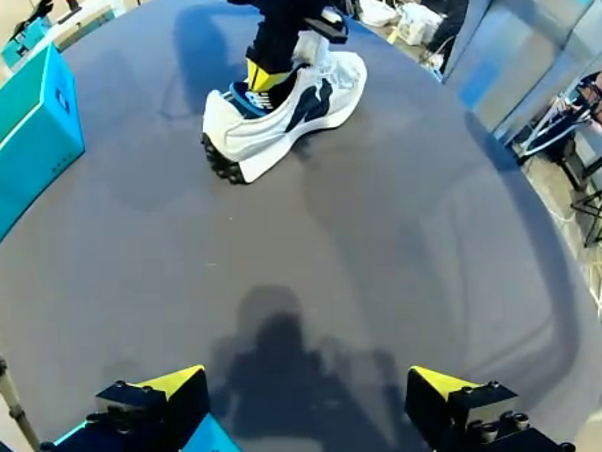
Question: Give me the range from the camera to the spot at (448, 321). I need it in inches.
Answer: 12.0

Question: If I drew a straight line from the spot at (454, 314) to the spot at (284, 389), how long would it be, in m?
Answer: 0.230

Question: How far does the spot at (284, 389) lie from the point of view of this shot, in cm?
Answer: 26.8

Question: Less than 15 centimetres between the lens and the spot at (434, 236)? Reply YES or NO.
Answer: NO

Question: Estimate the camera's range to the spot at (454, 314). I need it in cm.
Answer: 30.8

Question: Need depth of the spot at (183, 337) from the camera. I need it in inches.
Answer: 11.1

